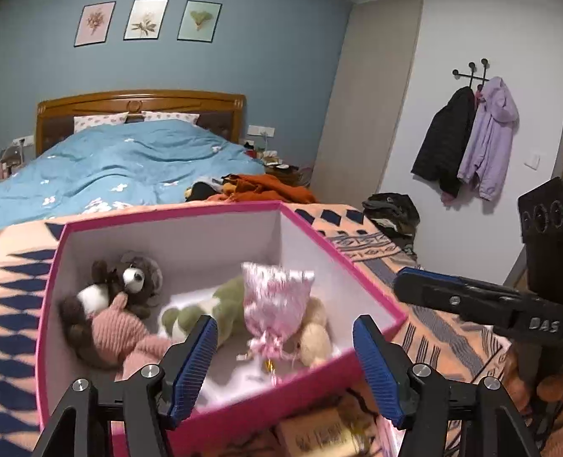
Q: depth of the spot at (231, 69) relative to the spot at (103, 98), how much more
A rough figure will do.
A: 376 mm.
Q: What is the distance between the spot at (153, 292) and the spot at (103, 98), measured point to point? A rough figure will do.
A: 2018 mm.
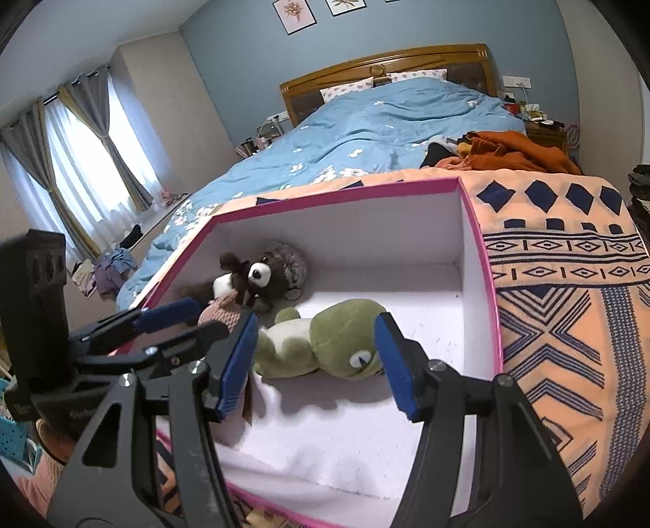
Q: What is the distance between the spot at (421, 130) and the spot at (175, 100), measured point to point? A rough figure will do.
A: 2504 mm.
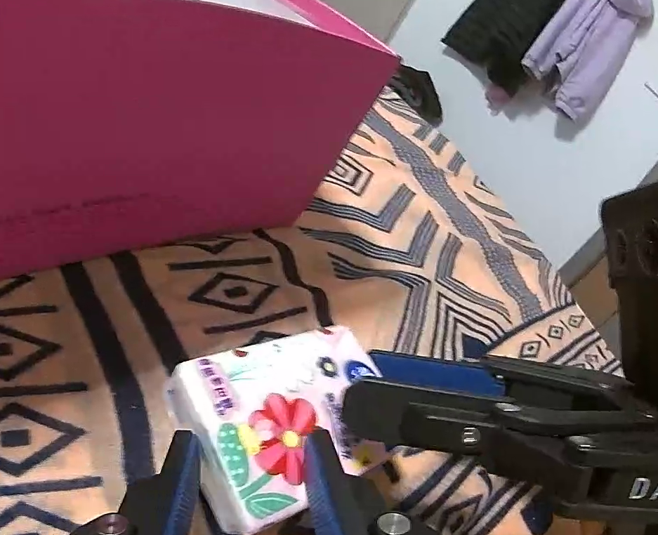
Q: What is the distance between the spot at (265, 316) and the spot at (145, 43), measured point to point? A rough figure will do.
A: 117 mm.
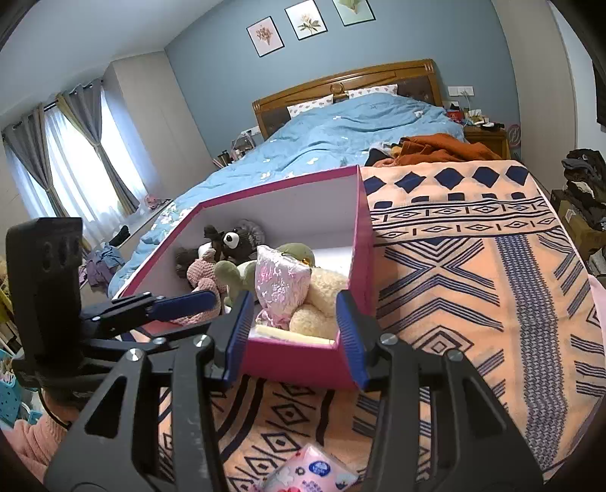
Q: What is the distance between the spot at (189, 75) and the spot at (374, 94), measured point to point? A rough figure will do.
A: 2292 mm.
